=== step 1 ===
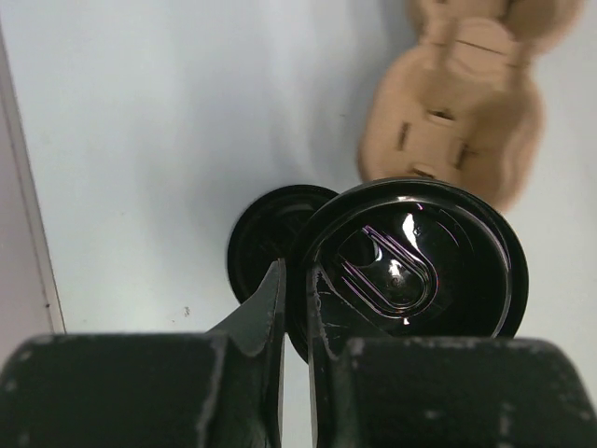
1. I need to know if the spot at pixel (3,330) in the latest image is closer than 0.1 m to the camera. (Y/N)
N
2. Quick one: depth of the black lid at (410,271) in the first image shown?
0.154 m
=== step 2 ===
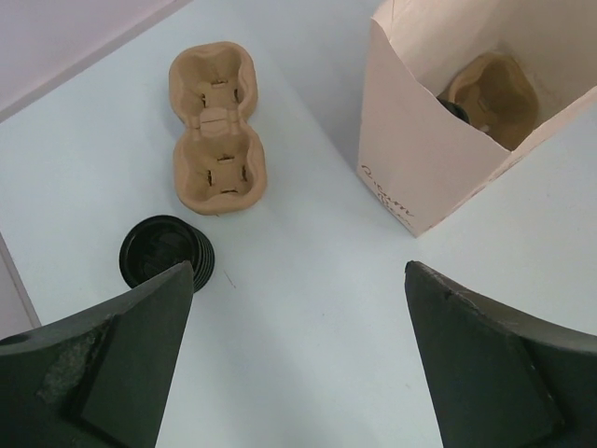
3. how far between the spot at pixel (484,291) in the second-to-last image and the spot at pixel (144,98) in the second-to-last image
0.272 m
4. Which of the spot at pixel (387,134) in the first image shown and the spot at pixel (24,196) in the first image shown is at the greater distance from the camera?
the spot at pixel (24,196) in the first image shown
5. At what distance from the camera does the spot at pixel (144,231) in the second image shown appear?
0.403 m
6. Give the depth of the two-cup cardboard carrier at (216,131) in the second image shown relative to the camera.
0.428 m
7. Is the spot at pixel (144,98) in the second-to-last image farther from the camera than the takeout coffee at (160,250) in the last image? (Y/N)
N
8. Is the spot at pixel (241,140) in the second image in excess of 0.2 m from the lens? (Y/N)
Y
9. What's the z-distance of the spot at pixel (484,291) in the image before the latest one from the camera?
0.145 m
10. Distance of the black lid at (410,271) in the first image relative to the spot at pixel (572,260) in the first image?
0.218 m
